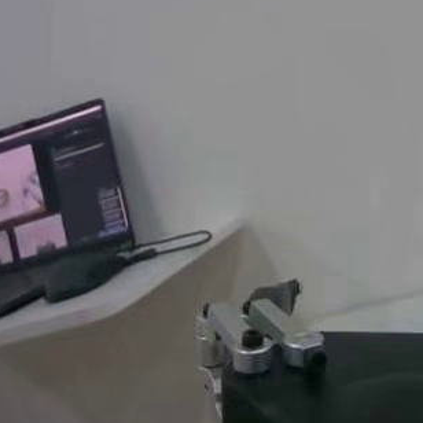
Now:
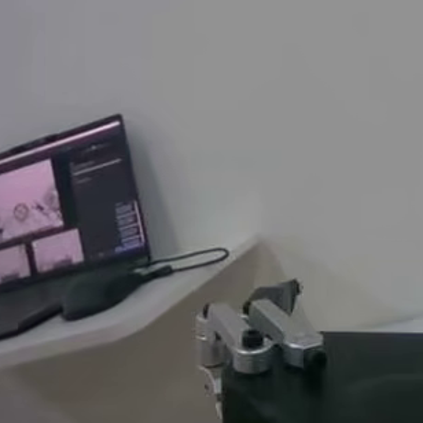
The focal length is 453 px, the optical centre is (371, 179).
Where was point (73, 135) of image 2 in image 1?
[53, 120]
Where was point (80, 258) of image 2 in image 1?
[63, 243]
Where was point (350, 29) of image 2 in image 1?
[332, 12]
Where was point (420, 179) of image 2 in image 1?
[402, 162]
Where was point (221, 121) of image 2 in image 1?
[204, 105]
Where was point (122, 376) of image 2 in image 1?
[109, 360]
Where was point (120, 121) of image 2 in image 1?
[101, 105]
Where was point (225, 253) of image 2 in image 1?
[208, 235]
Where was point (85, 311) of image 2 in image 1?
[68, 293]
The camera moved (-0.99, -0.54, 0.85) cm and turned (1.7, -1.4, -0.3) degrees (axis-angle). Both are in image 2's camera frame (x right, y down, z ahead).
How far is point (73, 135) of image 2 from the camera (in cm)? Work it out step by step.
Same point in image 1: (53, 120)
Lens distortion: too large to triangulate
Estimated depth ≈ 76.4 cm
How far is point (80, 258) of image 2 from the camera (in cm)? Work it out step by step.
Same point in image 1: (63, 243)
Lens distortion: small
Corrected for the turn = (63, 243) rotated by (-1.7, 1.4, 0.3) degrees = (77, 254)
Disparity in y = 254 − 258 = -4 px, too small to triangulate
Estimated depth ≈ 75.4 cm
